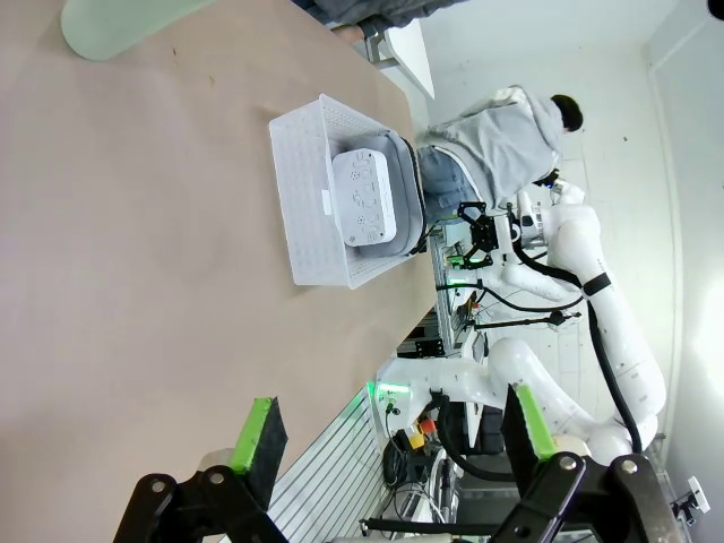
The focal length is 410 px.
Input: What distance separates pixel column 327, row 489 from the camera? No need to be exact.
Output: Estimated at 76 cm.
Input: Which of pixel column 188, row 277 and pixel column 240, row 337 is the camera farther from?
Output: My answer is pixel column 240, row 337.
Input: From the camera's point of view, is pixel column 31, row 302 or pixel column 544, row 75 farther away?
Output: The more distant is pixel column 544, row 75.
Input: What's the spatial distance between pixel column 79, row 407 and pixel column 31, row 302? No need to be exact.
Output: roughly 7 cm
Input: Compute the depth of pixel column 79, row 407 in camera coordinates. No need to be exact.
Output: Depth: 21 cm.
